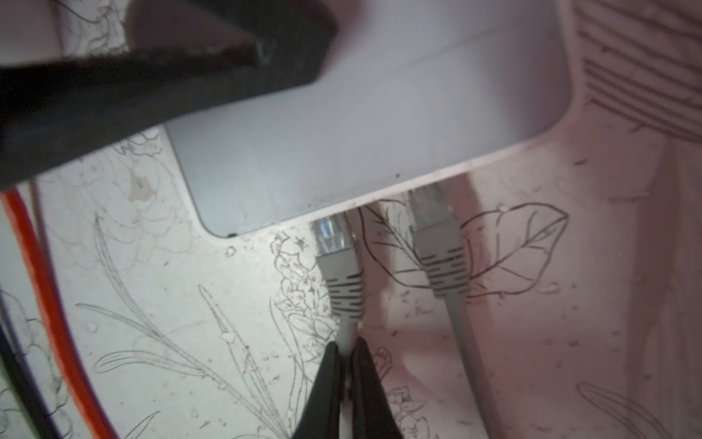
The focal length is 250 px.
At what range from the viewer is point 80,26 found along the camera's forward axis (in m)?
0.094

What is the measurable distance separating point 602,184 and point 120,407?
0.732ft

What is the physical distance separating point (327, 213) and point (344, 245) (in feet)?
0.053

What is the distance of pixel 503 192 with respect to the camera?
0.257 feet

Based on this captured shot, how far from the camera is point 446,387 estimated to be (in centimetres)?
9.3

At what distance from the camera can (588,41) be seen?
0.223 feet

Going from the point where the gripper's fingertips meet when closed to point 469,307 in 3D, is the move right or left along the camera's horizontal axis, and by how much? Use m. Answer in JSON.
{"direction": "right", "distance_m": 0.045}

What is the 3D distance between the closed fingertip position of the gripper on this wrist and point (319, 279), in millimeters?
28

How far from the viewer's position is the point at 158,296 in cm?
11.0

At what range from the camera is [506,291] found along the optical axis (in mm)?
83

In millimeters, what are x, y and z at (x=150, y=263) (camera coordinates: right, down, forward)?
(-85, 20, 108)

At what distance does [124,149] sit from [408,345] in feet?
0.439

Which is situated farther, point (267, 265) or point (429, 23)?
point (267, 265)

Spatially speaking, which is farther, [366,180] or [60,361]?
[60,361]

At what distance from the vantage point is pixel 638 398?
8.2 centimetres

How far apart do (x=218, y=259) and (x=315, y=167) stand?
63 mm

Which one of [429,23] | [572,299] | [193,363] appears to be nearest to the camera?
[429,23]

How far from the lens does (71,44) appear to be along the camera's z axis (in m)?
0.096

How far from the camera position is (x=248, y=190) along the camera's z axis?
0.233 feet

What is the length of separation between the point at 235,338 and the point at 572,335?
0.126m

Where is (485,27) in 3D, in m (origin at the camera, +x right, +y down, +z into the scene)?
(0.031, -0.038, 0.054)

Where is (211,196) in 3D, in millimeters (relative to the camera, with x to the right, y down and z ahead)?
(-39, -5, 73)

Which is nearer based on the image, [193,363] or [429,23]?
[429,23]

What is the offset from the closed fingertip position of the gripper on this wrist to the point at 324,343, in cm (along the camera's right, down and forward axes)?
(-0.7, -0.2, 0.5)

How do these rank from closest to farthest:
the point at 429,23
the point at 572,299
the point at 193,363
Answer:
the point at 429,23 < the point at 572,299 < the point at 193,363

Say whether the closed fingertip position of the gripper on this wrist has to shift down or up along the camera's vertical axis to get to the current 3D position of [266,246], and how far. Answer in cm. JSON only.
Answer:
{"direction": "up", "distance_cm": 3.9}

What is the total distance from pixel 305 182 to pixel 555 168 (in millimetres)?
75
